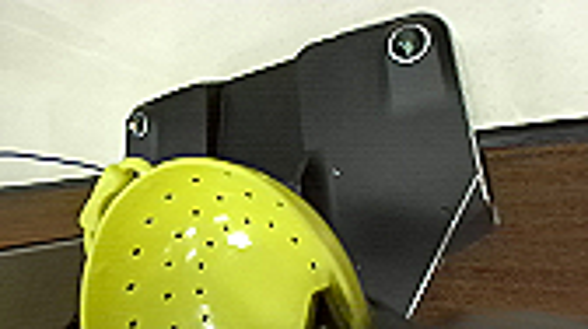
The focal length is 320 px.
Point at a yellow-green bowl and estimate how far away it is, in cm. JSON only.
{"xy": [211, 253], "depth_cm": 15.2}
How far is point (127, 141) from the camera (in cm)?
67.0
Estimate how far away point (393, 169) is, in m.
0.419
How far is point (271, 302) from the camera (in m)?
0.139
